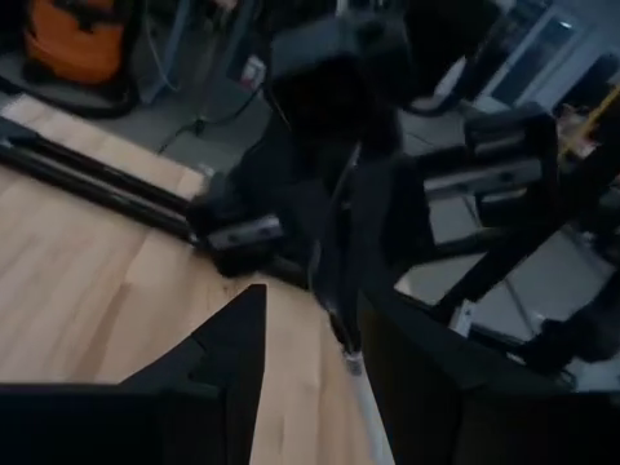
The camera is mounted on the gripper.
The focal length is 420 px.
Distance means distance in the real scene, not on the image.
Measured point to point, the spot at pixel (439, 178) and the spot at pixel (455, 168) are 9 millimetres apart.
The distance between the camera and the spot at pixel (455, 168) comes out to 203 millimetres.
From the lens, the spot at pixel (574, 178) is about 545 millimetres away.
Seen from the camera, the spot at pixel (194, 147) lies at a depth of 2473 millimetres.
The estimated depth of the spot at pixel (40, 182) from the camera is 553 millimetres.
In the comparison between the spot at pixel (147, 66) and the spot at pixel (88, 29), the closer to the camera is the spot at pixel (88, 29).
